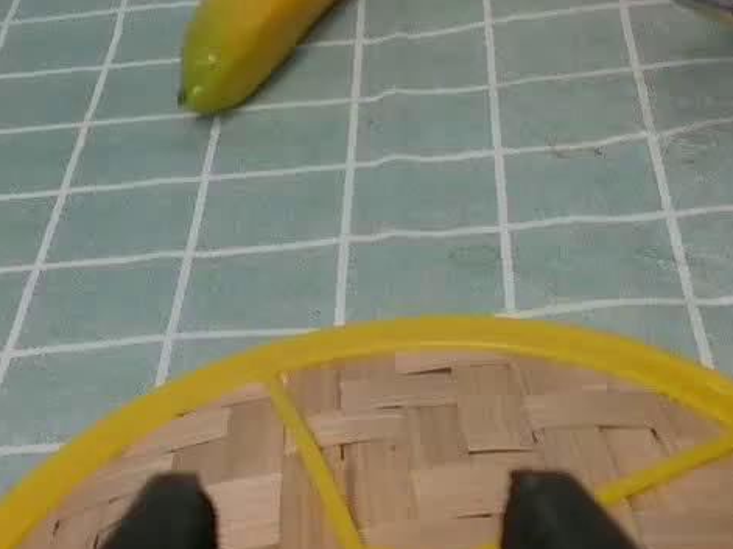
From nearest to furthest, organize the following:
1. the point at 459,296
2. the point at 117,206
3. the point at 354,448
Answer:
1. the point at 354,448
2. the point at 459,296
3. the point at 117,206

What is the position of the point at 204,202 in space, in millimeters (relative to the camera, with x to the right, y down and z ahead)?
(-52, -23, 451)

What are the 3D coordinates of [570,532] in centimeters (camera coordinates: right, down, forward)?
(1.5, 1.9, 10.3)

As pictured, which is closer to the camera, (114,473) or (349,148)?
(114,473)

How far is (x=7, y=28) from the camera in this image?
571 mm

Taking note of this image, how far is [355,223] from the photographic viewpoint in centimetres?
42.8

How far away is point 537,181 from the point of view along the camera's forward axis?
427 mm

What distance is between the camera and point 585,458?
1.000 feet

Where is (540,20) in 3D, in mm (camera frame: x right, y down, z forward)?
(62, -90, 499)

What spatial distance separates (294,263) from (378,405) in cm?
9.6

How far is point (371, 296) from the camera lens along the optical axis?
39.9 centimetres

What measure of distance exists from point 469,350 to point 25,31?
29.6 centimetres

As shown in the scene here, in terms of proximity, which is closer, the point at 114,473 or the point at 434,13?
the point at 114,473

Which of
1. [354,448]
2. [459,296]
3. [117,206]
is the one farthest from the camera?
[117,206]

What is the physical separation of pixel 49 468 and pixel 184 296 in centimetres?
8.6

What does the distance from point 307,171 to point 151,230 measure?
54 mm

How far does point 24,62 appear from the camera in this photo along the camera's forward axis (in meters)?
0.55

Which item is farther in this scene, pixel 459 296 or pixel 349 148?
pixel 349 148

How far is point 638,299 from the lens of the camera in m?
0.38

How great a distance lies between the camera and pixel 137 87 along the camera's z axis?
516 millimetres

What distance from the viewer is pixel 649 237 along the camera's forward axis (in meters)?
0.40

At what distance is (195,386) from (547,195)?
12.9cm

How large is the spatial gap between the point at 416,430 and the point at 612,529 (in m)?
0.22
